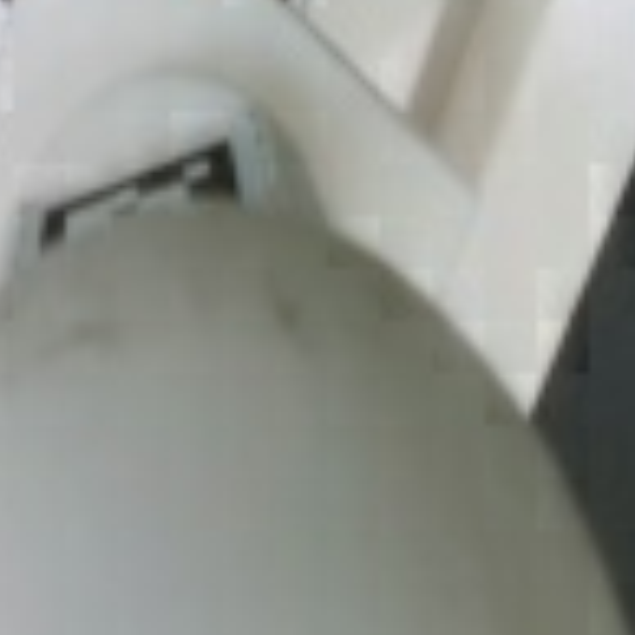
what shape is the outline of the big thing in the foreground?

rounded, like a dome

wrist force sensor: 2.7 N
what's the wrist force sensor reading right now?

the wrist force sensor reads 2.7 N.

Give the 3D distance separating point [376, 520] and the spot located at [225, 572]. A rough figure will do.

8 mm.

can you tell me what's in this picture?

it's a blurry close-up of a big smooth grey object, with pale surfaces behind it and a dark area off to the right.

